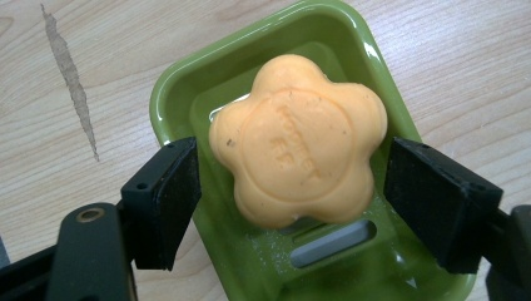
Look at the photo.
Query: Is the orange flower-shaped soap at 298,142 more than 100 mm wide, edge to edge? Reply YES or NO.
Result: NO
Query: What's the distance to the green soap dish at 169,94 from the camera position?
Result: around 11.1 cm
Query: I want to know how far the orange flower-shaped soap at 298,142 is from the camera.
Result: around 7.8 cm
